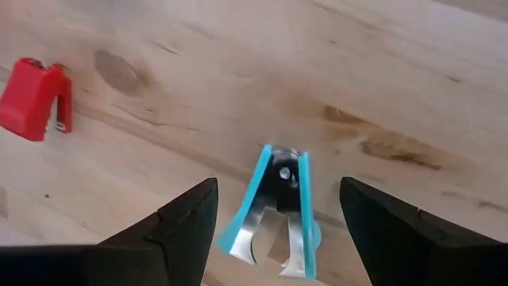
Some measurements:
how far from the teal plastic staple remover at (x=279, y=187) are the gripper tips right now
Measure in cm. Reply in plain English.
Approximately 1 cm.
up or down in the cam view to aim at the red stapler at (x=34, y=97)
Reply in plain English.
I'd say up.
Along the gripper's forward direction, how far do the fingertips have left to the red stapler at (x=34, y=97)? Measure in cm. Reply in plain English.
About 3 cm along the axis.
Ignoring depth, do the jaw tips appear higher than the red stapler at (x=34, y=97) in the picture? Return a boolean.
False.
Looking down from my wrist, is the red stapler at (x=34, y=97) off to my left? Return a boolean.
True
